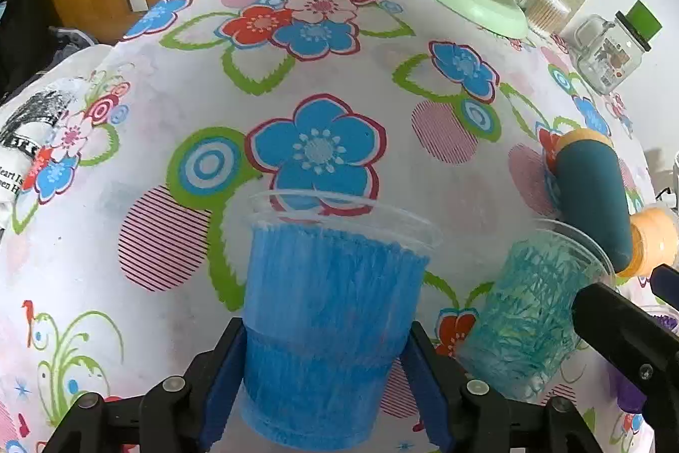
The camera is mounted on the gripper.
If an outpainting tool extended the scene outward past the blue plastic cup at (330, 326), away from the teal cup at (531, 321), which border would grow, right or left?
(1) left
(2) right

(1)

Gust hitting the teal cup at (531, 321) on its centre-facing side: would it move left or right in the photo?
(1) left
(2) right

(2)

